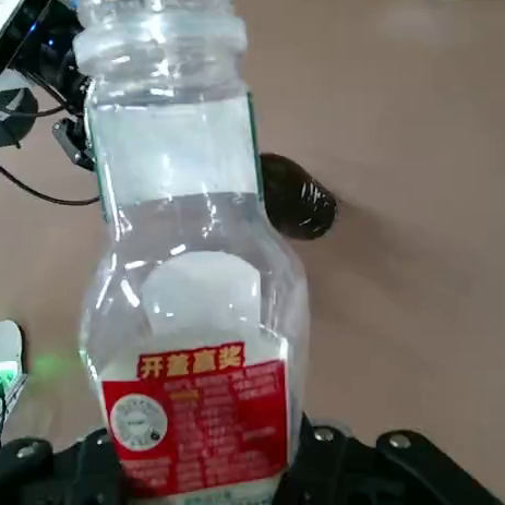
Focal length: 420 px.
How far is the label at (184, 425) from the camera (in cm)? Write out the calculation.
Physical size ≈ 3.8 cm
Opposite edges: (111, 428), (286, 421)
Size in pixels = sqrt((286 - 111)^2 + (428 - 421)^2) = 175 px
Depth = focal length * physical size / size in pixels = 420 * 3.8 / 175 = 9.1 cm
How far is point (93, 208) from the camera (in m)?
0.912
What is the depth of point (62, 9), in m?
0.374
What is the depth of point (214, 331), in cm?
8.9
